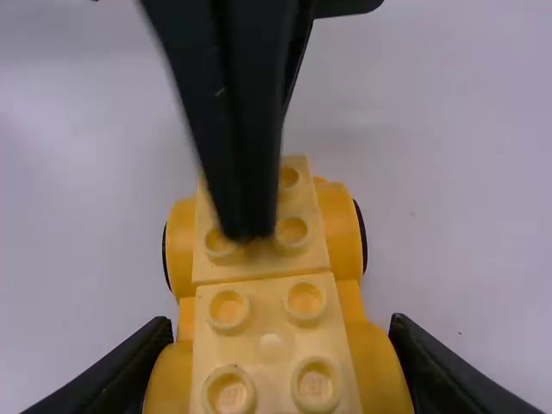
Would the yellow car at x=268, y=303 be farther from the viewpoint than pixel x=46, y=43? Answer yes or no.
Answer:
no
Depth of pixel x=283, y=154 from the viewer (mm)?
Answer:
161 millimeters
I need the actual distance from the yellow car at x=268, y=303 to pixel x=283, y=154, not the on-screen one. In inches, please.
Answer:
3.9 inches
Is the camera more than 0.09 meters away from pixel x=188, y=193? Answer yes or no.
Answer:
yes
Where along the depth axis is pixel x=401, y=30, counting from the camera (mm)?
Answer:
228 millimeters
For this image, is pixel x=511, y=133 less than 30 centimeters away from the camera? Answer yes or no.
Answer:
yes
